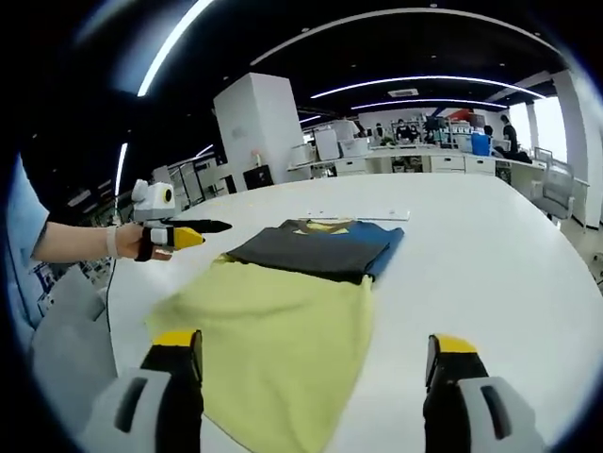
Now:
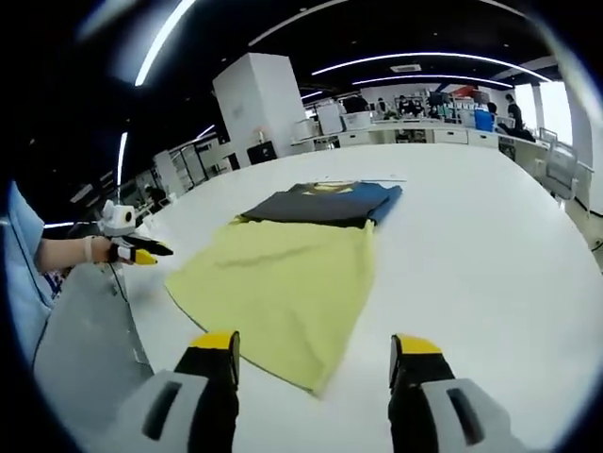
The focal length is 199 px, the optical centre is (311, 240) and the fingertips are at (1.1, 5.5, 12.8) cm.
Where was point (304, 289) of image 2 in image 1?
[290, 360]
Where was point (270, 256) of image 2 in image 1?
[255, 310]
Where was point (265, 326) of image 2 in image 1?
[245, 398]
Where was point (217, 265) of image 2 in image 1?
[197, 314]
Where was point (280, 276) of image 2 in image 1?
[263, 339]
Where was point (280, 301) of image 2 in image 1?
[262, 371]
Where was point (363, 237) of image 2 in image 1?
[359, 296]
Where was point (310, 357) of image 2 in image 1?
[295, 443]
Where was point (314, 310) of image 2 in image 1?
[300, 388]
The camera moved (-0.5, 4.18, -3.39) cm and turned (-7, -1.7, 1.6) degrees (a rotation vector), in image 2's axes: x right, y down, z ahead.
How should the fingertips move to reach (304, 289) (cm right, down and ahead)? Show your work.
Match in image 1: (290, 360)
Lens distortion: too large to triangulate
Depth ≈ 21.8 cm
Right of the camera = (x - centre x) · depth / focal length = (304 - 311) · 21.8 / 199 = -0.8 cm
Down from the camera = (y - centre y) · depth / focal length = (289 - 240) · 21.8 / 199 = 5.4 cm
Offset = (right, down, depth) - fingertips = (-0.8, 5.4, 21.8) - (1.1, 5.5, 12.8) = (-1.9, -0.1, 9.0) cm
Would closing now pinch that exact spot? no
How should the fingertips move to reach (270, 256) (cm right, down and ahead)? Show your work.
Match in image 1: (255, 310)
Lens distortion: too large to triangulate
Depth ≈ 29.3 cm
Right of the camera = (x - centre x) · depth / focal length = (270 - 311) · 29.3 / 199 = -6.0 cm
Down from the camera = (y - centre y) · depth / focal length = (256 - 240) · 29.3 / 199 = 2.4 cm
Offset = (right, down, depth) - fingertips = (-6.0, 2.4, 29.3) - (1.1, 5.5, 12.8) = (-7.1, -3.1, 16.5) cm
Would closing now pinch that exact spot? no
